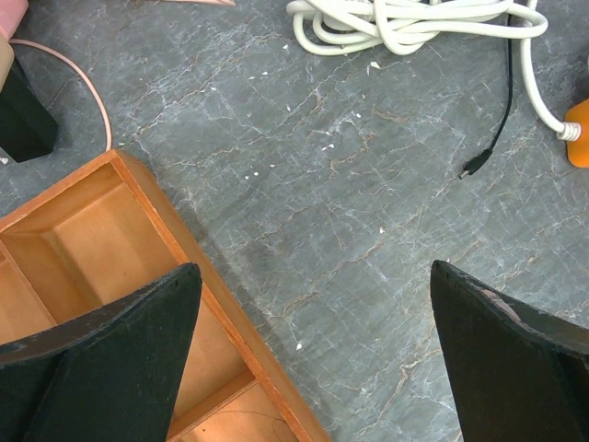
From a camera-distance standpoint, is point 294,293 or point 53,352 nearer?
point 53,352

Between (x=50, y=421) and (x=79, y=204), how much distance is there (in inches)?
9.89

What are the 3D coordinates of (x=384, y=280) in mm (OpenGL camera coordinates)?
(68, -45, -297)

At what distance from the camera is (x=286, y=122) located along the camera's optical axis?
0.304 metres

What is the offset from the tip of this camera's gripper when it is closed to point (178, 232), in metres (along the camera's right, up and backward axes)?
(-0.083, 0.011, -0.117)

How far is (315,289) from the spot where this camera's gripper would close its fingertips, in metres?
0.152

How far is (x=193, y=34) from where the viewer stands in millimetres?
307

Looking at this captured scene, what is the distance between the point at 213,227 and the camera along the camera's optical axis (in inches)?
11.81

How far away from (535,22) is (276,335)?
29.7cm

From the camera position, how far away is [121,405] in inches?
3.60

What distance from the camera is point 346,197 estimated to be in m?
0.300

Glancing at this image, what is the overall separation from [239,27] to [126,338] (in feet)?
0.907

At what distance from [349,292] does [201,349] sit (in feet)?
0.380

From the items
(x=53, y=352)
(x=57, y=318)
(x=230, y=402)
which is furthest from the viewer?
(x=230, y=402)

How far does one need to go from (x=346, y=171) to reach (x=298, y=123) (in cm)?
5.1

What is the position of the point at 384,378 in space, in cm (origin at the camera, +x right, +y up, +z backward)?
(6.8, -11.7, -29.3)

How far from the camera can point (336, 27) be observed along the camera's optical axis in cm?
28.6

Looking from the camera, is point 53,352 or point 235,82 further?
point 235,82

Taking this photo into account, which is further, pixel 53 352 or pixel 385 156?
pixel 385 156

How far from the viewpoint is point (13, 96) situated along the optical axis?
0.255 metres

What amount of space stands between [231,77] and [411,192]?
0.163 meters

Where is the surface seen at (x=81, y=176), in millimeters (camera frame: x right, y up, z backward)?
(-131, 28, -254)

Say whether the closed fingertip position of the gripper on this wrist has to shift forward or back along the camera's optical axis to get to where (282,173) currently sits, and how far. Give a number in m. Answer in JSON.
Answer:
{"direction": "forward", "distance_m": 0.153}

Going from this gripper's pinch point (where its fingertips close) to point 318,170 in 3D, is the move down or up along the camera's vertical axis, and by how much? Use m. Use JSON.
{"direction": "up", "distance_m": 0.057}

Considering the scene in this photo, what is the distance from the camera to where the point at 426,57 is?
305 mm

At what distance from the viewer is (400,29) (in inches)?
10.88

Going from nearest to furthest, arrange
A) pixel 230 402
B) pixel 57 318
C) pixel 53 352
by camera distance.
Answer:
1. pixel 53 352
2. pixel 57 318
3. pixel 230 402
